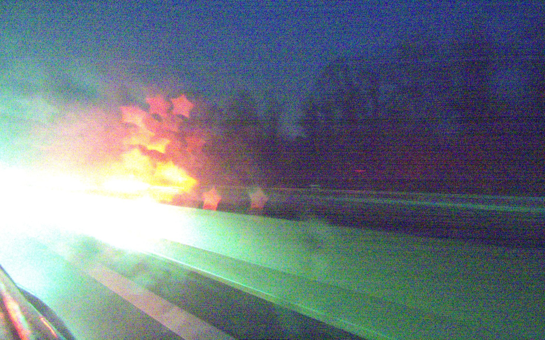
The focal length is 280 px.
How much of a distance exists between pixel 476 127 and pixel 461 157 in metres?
5.42

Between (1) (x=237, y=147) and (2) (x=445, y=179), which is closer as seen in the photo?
(2) (x=445, y=179)

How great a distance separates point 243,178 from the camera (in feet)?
169

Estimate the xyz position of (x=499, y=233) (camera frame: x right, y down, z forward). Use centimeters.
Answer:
(239, 65, 293)

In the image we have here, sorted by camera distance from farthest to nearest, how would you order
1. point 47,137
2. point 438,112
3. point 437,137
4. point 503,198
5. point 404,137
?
1. point 437,137
2. point 438,112
3. point 404,137
4. point 503,198
5. point 47,137

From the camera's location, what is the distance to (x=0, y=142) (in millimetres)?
3709

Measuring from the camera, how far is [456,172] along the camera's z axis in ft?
110

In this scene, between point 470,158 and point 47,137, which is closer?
point 47,137

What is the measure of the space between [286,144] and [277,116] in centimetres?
2339

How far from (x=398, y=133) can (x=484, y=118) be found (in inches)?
379

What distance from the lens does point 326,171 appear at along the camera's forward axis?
143ft

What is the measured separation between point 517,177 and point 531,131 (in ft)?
21.9

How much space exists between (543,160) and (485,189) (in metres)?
6.96

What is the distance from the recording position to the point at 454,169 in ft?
112

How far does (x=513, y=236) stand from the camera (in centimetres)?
285

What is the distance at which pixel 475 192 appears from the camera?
26.4 metres

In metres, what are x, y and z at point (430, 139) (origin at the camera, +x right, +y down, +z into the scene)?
(28.01, -4.91, 48.82)

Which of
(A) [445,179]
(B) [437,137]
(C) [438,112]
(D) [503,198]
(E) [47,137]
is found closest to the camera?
(E) [47,137]

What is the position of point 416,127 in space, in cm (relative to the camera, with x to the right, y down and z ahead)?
(2538, -689, 4835)

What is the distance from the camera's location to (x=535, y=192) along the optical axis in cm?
2722

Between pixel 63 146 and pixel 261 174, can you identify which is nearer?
pixel 63 146

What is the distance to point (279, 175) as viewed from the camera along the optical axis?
1885 inches

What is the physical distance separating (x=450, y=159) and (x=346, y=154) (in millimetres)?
12582
